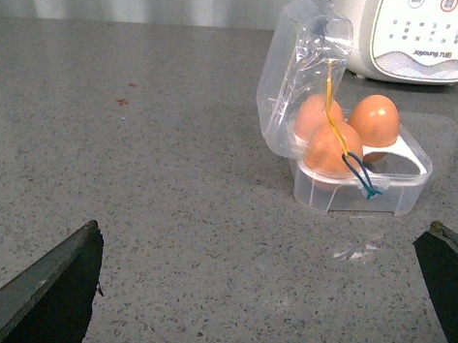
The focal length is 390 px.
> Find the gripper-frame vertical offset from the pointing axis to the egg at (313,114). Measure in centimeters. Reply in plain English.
Move 4.1 cm down.
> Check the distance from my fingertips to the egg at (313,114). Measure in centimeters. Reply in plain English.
It's 18.2 cm.
